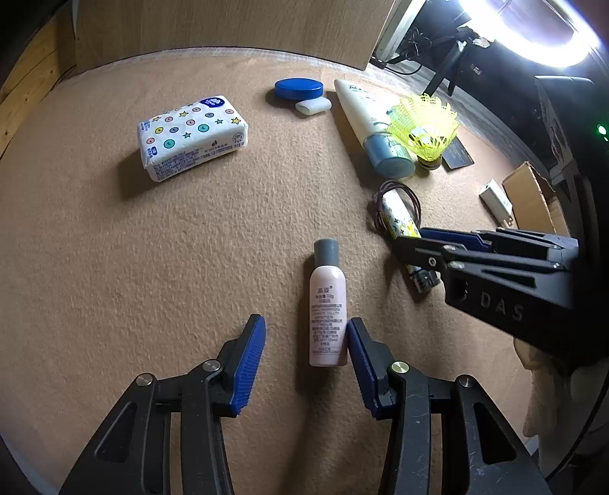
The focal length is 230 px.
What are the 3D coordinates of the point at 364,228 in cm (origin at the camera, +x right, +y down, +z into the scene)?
(4.2, -2.1, 15.8)

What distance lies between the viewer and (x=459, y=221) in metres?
0.19

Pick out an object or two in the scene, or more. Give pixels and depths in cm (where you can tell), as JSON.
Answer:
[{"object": "blue lid", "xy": [299, 88], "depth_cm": 17.6}, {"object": "lighter", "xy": [400, 219], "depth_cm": 15.4}, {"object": "tissue pack", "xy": [192, 135], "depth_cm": 12.0}, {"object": "tan felt table", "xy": [152, 248], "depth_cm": 11.9}, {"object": "small pink bottle", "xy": [327, 308], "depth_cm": 11.5}, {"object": "cardboard box", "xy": [533, 202]}]

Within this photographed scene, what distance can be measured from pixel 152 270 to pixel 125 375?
0.07m

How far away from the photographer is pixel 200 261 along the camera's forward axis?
0.12m

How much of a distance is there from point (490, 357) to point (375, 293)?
14.4 cm

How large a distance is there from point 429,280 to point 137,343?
0.616 feet

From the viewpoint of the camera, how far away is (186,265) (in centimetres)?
12.1

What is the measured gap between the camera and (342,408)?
0.11 metres

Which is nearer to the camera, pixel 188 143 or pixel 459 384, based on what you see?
pixel 459 384

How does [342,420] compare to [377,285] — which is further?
[377,285]

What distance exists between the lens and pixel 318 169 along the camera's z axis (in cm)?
16.6

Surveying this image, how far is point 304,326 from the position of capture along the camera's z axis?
0.13 m

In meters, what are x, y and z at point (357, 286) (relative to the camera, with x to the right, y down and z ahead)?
(0.033, 0.017, 0.142)

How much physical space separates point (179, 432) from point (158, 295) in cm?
8.0

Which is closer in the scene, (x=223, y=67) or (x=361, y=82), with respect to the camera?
(x=223, y=67)

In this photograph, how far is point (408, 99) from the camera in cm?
15.3

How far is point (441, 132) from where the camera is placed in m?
0.15
